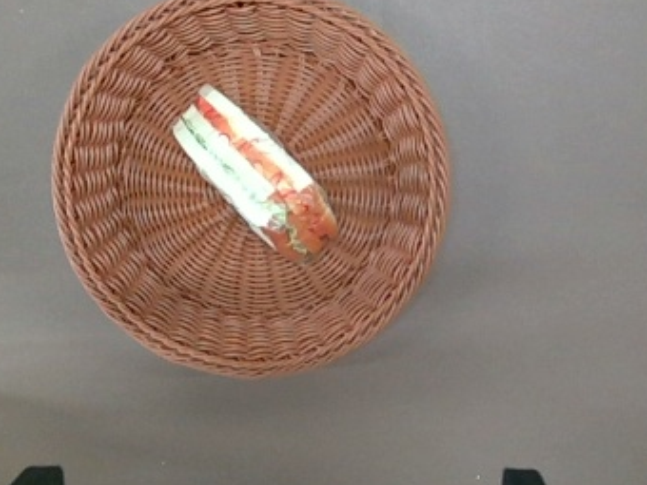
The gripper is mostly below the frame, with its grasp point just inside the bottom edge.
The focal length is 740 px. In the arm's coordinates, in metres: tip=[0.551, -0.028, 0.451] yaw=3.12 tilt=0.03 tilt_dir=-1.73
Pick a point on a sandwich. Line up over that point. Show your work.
Sandwich: at (257, 172)
Spot straight below the gripper: (322, 244)
Offset right in the picture ≈ -0.042 m
Offset up in the picture ≈ 0.053 m
Picture right, in the arm's axes = (cos(yaw), sin(yaw)) = (cos(3.12), sin(3.12)) = (-1.000, 0.022)
Picture up, in the arm's axes = (-sin(yaw), cos(yaw)) = (-0.022, -1.000)
Move = offset right × picture right + offset up × picture up = -0.042 × (-1.000, 0.022) + 0.053 × (-0.022, -1.000) = (0.041, -0.054) m
Target = tip + move = (0.551, -0.028) + (0.041, -0.054) = (0.592, -0.082) m
Distance to move = √(0.041² + (-0.054)²) = 0.068 m
Lined up before moving (within 0.02 m)? 0.068 ≥ 0.02, so no
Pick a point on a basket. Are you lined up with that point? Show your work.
Basket: at (139, 293)
Spot straight below the gripper: (322, 244)
Offset right in the picture ≈ -0.146 m
Offset up in the picture ≈ -0.045 m
Picture right, in the arm's axes = (cos(yaw), sin(yaw)) = (cos(3.12), sin(3.12)) = (-1.000, 0.022)
Picture up, in the arm's axes = (-sin(yaw), cos(yaw)) = (-0.022, -1.000)
Move = offset right × picture right + offset up × picture up = -0.146 × (-1.000, 0.022) + (-0.045) × (-0.022, -1.000) = (0.147, 0.042) m
Target = tip + move = (0.551, -0.028) + (0.147, 0.042) = (0.698, 0.014) m
Distance to move = √(0.147² + 0.042²) = 0.153 m
Lined up (within 0.02 m)? 0.153 ≥ 0.02, so no
